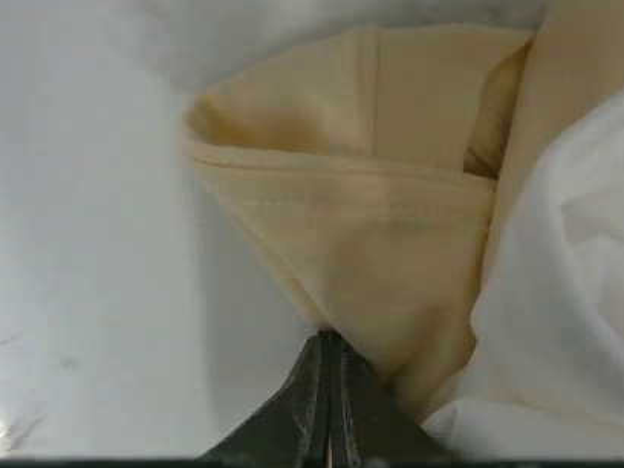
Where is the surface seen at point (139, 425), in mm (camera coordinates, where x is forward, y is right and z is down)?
(146, -42, 47)

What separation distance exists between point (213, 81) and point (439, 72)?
4.8 centimetres

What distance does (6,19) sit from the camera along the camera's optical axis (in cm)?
11.6

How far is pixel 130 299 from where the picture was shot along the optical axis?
5.37 inches

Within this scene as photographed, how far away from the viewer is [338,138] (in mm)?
126

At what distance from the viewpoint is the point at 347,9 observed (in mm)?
131

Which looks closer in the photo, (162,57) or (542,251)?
(542,251)

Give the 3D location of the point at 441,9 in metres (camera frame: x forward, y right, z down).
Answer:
(0.135, 0.029, -0.050)

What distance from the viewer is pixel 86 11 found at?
0.390ft

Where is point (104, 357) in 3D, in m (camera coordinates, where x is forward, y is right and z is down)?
(0.139, -0.048, 0.029)

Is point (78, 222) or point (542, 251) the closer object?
point (542, 251)

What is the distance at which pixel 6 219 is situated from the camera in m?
0.125

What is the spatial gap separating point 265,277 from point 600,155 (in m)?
0.077

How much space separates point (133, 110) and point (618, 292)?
10.2 cm

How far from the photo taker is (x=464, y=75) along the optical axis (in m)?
0.127

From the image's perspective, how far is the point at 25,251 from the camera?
12.8 cm

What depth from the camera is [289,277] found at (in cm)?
13.8

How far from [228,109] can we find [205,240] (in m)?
0.031

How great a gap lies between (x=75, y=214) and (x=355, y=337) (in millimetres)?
65

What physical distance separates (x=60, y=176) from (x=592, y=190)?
104mm
